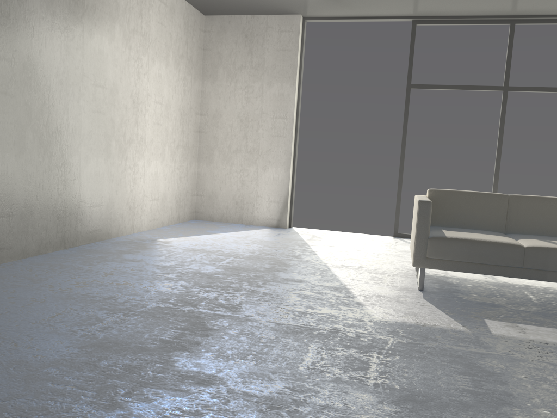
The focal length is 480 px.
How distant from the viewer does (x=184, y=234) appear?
4.87 m

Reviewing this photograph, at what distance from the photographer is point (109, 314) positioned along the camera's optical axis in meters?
2.30

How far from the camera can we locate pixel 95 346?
1.90 meters

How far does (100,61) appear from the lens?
398 cm

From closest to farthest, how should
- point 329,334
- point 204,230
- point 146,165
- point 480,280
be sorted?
point 329,334
point 480,280
point 146,165
point 204,230

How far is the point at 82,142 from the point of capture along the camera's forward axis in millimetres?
3837

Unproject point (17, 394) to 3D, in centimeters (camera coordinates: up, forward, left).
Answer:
(-58, 150, 81)

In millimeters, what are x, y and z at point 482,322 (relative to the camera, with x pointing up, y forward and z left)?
(-602, 2559, -1081)

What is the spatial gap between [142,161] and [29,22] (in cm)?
176

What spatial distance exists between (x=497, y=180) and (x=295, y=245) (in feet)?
8.05

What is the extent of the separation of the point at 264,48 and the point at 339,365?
15.1 feet

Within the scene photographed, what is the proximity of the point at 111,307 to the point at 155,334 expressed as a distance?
0.46m

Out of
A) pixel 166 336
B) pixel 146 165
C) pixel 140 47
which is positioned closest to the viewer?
pixel 166 336

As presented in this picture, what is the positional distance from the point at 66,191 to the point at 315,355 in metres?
2.59

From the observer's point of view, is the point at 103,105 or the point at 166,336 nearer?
the point at 166,336

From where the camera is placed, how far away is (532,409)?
5.32 feet

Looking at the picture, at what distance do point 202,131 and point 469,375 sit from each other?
15.5 ft

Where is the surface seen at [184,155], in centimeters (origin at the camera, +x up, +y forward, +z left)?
(62, 564, 110)

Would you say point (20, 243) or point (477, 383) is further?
point (20, 243)

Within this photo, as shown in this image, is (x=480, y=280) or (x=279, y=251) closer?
(x=480, y=280)

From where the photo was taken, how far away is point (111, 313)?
231 centimetres

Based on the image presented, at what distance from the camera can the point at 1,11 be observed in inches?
117

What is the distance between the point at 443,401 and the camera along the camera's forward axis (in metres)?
1.64
